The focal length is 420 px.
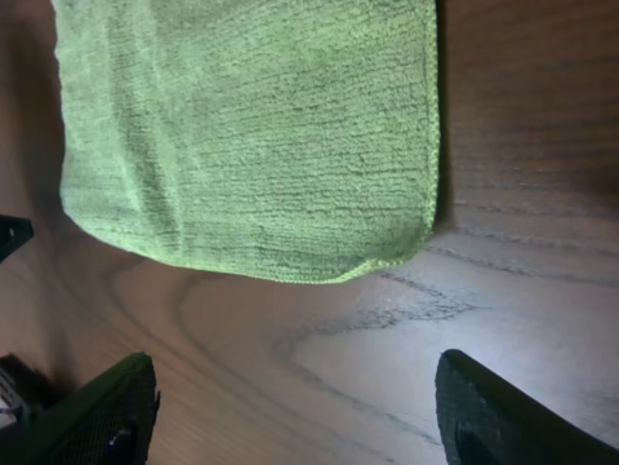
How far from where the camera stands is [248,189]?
19.8 cm

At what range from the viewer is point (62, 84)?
30.3cm

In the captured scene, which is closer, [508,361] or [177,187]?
[508,361]

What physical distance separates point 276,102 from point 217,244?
0.082 m

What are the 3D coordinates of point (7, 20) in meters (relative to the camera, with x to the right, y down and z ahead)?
(-0.267, -0.187, 0.352)

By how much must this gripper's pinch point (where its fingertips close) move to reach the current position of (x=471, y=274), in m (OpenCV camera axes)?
(0.059, -0.020, 0.050)

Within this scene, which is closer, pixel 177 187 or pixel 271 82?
pixel 271 82

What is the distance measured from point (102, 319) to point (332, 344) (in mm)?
239

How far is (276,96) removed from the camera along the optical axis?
17.9 centimetres

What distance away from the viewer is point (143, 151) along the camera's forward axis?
246 mm

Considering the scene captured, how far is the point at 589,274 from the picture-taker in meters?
0.123

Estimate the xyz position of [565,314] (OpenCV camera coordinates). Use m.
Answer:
(0.077, 0.025, 0.129)

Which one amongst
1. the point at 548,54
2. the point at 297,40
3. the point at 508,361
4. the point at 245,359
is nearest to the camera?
the point at 548,54

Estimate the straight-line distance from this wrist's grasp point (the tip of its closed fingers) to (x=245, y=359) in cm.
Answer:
14.5

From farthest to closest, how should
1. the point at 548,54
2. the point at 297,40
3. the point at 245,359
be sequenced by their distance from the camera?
the point at 245,359, the point at 297,40, the point at 548,54

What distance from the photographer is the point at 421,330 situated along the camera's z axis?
16.0cm

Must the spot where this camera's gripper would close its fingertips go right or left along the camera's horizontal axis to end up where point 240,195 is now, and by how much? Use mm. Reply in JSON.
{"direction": "left", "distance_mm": 29}

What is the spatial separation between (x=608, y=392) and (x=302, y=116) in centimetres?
13.9

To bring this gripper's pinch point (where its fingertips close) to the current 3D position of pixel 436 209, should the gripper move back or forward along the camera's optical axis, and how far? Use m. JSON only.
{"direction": "forward", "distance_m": 0.053}

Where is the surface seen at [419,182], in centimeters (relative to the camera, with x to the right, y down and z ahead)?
(3.8, -1.7, 14.6)

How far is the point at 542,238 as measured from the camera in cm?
12.9

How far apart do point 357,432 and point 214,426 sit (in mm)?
115

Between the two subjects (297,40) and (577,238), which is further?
(297,40)

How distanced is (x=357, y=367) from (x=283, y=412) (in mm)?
62

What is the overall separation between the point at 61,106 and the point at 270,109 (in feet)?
0.744

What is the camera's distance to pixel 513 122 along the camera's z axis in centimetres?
12.8

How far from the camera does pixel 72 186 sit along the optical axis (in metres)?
0.307
